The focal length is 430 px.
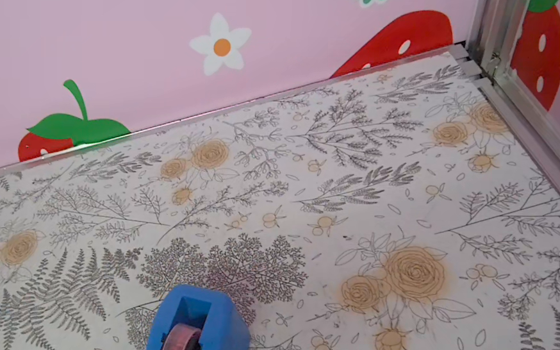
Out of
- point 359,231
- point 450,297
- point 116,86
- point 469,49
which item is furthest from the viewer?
point 469,49

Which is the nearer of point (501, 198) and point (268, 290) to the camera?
point (268, 290)

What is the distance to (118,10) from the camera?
1.394ft

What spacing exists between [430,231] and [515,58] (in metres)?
0.250

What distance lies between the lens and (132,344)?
12.51 inches

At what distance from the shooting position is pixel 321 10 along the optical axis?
47.6 centimetres

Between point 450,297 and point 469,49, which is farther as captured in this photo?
point 469,49

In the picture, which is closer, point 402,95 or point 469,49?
point 402,95

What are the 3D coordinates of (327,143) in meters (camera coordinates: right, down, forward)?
(0.040, -0.026, 0.438)

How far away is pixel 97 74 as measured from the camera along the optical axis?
46.0 centimetres

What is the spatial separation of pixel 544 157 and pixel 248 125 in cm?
25.6

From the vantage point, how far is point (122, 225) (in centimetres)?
40.0

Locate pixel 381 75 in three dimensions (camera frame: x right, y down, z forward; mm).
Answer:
(98, -92, 491)

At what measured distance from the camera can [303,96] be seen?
1.600 ft

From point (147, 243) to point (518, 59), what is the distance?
0.417 meters

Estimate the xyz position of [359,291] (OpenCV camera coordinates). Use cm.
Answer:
(5.6, 8.3, 33.2)

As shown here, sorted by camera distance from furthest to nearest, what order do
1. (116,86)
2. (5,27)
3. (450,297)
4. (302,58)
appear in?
(302,58) → (116,86) → (5,27) → (450,297)

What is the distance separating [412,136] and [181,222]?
0.223 m

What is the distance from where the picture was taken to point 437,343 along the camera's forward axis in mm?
302

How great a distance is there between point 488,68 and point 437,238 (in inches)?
9.24

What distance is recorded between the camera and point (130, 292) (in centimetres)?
34.9

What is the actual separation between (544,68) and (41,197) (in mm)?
522

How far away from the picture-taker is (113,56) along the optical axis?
45.2 centimetres
